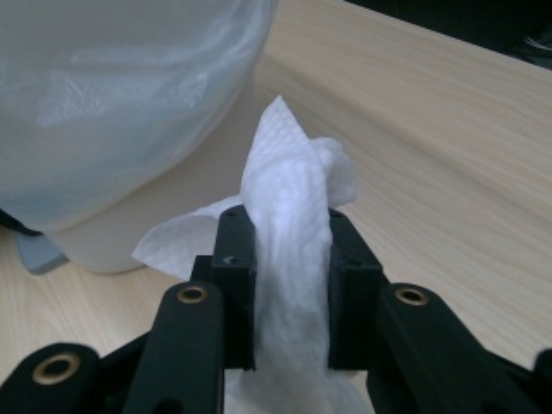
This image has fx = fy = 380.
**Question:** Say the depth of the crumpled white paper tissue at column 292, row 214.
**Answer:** Roughly 87 millimeters from the viewpoint.

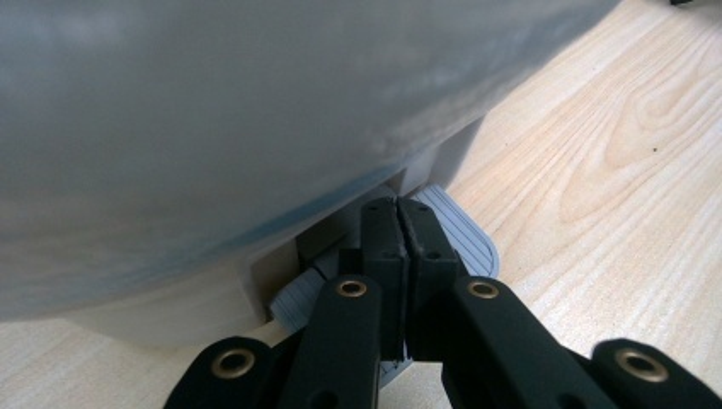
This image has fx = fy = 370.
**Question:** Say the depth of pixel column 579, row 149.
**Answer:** Roughly 165 millimeters from the viewpoint.

